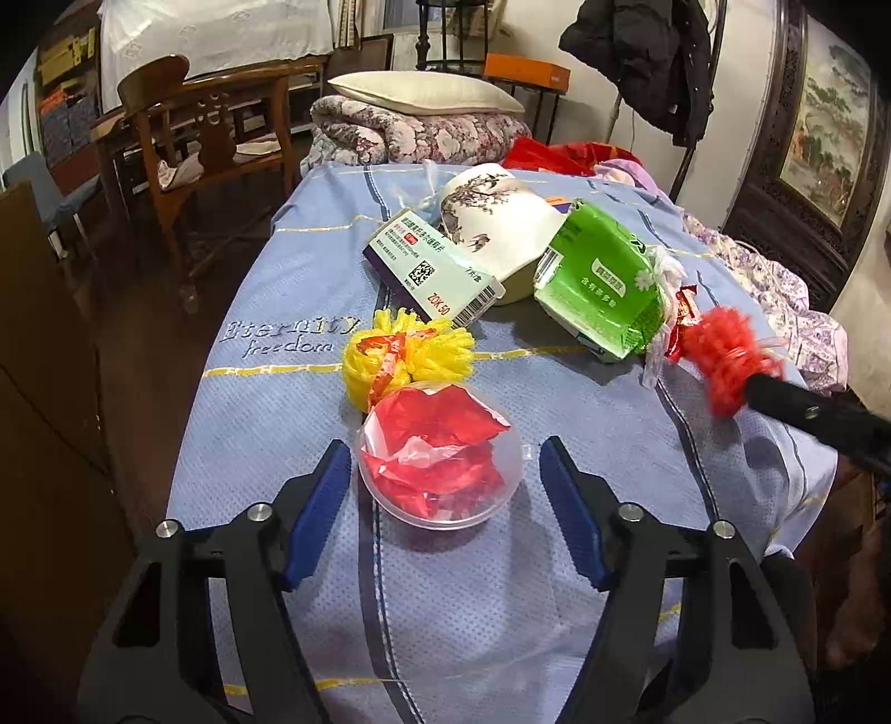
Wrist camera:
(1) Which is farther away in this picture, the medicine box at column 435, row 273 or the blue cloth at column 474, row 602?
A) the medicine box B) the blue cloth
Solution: A
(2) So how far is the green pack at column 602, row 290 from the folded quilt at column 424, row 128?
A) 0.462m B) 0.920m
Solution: B
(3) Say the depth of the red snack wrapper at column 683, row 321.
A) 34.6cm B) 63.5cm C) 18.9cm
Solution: C
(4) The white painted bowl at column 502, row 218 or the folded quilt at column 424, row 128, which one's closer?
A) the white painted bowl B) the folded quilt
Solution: A
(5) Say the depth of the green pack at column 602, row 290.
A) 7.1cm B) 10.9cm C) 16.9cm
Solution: C
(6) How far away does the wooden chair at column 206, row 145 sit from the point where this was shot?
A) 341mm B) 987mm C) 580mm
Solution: C
